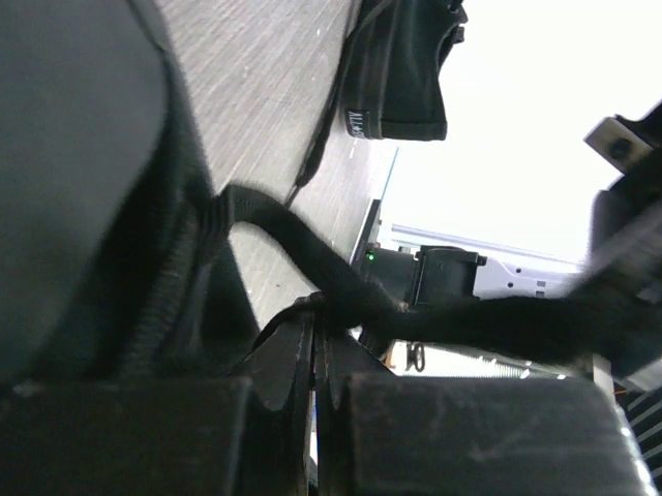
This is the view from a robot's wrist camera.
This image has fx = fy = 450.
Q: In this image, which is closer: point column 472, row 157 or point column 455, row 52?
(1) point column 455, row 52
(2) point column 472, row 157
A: 1
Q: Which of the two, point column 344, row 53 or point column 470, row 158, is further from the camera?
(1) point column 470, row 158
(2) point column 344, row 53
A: 1
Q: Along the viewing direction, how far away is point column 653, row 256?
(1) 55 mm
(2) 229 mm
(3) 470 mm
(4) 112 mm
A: 1
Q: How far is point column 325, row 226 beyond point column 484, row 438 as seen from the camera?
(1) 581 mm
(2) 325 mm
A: 2
